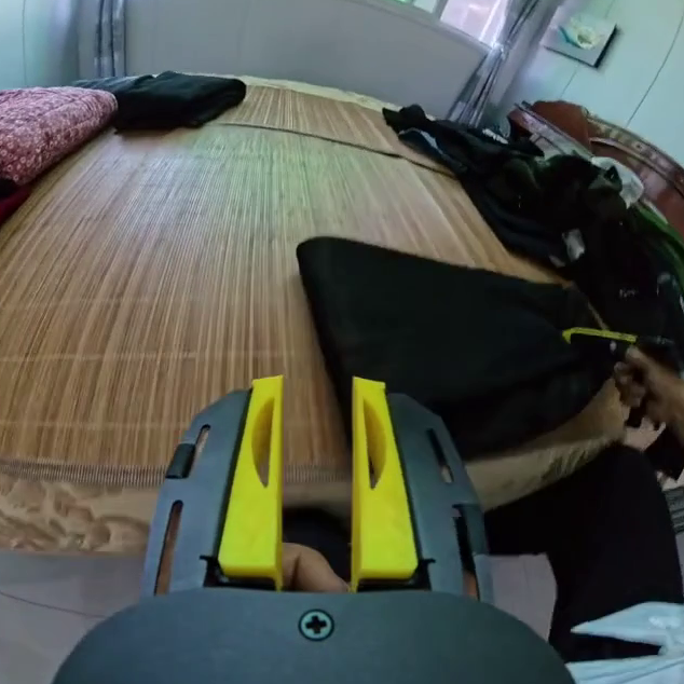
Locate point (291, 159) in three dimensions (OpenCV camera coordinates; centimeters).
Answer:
(-17.5, -69.4, 103.4)

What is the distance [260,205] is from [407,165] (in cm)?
89.8

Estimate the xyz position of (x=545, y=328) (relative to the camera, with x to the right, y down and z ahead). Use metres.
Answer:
(0.539, -0.053, 0.709)

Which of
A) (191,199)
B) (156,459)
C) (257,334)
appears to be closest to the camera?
(156,459)

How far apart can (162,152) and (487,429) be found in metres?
1.31

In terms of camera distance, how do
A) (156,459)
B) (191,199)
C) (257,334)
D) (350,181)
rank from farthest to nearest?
(350,181) > (191,199) > (257,334) > (156,459)

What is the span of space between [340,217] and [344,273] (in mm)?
366

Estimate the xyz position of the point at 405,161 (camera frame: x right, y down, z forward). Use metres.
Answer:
(0.319, -0.902, 1.368)

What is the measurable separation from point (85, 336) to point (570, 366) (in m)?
1.09

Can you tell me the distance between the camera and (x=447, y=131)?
1.45 meters

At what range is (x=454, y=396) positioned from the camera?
48.3 cm

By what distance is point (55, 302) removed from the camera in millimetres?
448

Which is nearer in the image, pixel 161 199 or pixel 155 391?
pixel 155 391

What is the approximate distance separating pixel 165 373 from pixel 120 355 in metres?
0.10

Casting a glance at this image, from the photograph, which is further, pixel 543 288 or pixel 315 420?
pixel 543 288

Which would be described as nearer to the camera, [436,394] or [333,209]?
[436,394]

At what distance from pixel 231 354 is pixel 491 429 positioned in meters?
0.49

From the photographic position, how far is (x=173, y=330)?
19.36 inches

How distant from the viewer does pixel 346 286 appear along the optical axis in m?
0.55

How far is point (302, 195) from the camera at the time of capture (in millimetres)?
878

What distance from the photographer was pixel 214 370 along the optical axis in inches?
18.49

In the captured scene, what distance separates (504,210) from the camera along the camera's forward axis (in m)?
1.28

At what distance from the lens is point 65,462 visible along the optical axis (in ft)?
1.00
